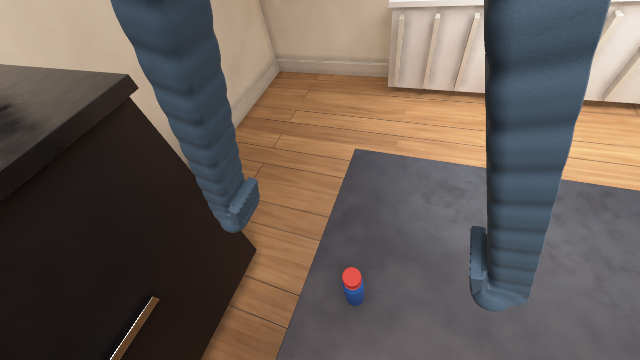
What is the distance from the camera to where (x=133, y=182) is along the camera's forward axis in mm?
630

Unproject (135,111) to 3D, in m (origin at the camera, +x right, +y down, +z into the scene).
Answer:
(-0.425, -0.158, 0.603)

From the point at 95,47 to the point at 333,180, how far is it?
1184 mm

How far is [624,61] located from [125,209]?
2.177m

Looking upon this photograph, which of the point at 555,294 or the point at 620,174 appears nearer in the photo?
the point at 555,294

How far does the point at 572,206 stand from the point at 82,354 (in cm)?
100.7

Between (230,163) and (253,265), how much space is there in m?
1.136

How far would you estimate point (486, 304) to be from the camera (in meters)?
0.173

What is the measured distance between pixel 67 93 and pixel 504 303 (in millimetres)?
785

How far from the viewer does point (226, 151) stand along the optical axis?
0.180 m

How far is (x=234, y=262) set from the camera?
1.091 meters

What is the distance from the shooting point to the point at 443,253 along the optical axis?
15.05 inches

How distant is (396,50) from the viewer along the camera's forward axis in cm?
162.4

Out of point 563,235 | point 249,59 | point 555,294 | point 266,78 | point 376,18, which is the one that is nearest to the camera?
point 555,294

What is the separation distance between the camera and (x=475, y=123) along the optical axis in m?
1.565

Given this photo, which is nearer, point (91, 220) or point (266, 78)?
point (91, 220)

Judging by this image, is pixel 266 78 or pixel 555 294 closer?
pixel 555 294

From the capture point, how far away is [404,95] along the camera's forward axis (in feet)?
5.995

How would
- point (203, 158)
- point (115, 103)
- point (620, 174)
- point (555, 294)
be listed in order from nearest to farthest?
point (203, 158)
point (555, 294)
point (115, 103)
point (620, 174)

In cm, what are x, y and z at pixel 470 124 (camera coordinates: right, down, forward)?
(90.1, -33.2, 156.6)

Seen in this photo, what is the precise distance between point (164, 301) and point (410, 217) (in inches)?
30.42

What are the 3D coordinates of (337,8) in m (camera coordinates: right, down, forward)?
(0.118, -1.158, 1.767)

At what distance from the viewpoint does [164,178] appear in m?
0.707
